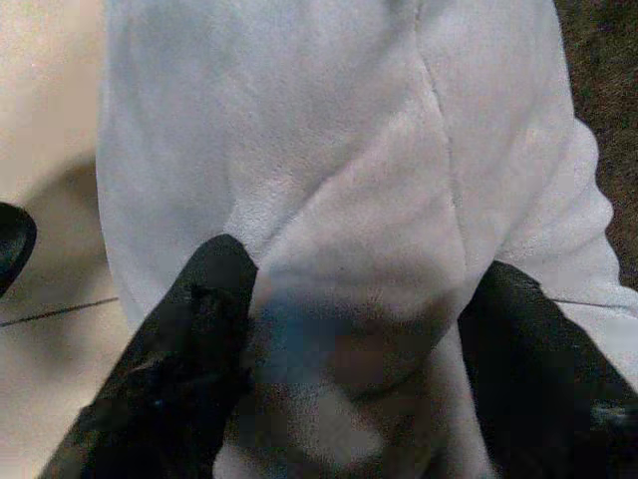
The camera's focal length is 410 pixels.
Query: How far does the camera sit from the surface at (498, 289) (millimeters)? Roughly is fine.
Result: Approx. 77 mm
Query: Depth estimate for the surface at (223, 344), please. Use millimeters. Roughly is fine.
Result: Approx. 72 mm
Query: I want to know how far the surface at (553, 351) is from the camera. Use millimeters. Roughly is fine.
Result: Approx. 64 mm
